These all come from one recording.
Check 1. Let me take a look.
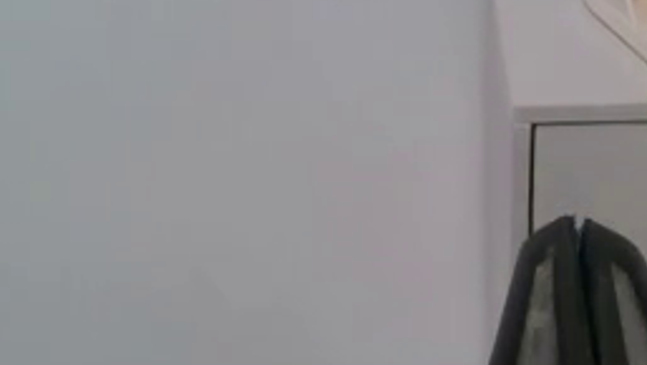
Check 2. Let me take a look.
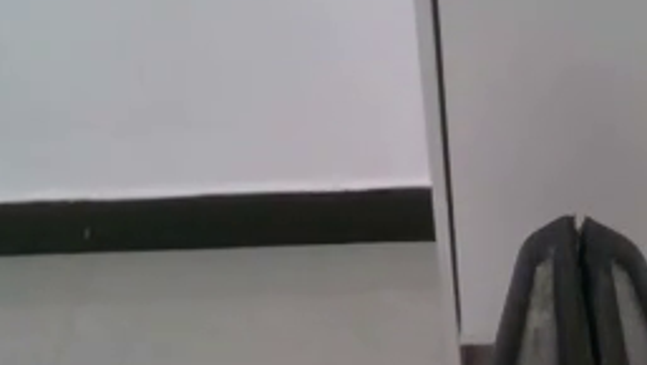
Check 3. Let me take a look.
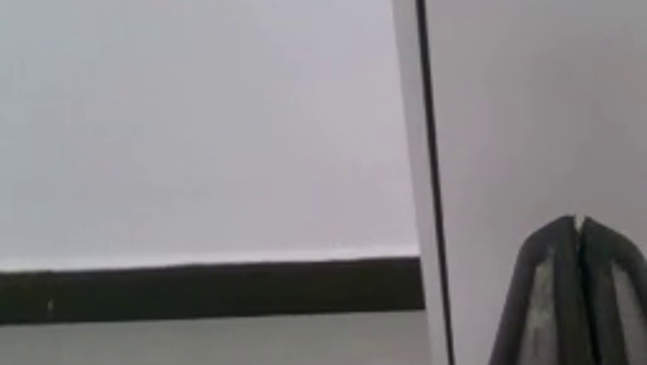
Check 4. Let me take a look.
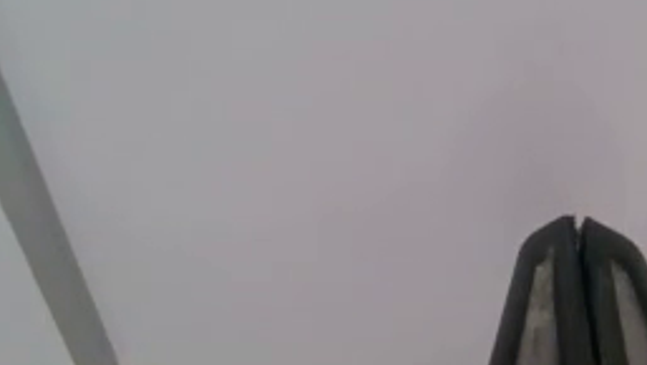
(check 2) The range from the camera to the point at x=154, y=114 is 75 centimetres.
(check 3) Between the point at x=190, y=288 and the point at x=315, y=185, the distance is 15 centimetres.
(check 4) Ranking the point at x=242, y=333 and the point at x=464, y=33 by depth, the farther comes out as the point at x=242, y=333.
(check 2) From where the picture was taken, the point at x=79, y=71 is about 74 centimetres away.
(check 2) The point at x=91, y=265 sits 82 centimetres from the camera.
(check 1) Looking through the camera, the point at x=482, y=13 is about 61 centimetres away.
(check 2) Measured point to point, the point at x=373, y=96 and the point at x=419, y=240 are 15 centimetres apart.
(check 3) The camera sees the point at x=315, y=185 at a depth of 65 centimetres.
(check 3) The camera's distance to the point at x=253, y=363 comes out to 69 centimetres.
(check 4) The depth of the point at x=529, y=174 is 63 centimetres.
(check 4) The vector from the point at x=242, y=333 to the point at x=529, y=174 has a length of 29 centimetres.
